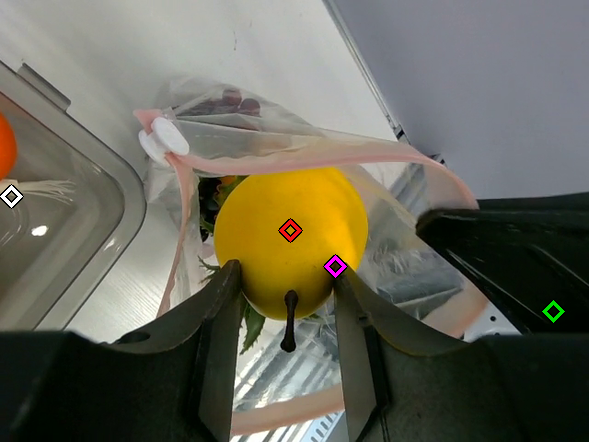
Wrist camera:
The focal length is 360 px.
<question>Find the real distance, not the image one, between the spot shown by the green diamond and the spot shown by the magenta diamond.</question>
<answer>8.3 cm</answer>
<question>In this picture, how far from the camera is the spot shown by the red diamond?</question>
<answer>14.6 cm</answer>
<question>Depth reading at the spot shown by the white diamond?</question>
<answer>29.7 cm</answer>
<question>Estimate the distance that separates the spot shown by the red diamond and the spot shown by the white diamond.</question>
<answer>28.1 cm</answer>
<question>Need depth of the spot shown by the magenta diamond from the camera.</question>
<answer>13.8 cm</answer>
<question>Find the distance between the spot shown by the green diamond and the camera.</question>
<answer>13.2 cm</answer>
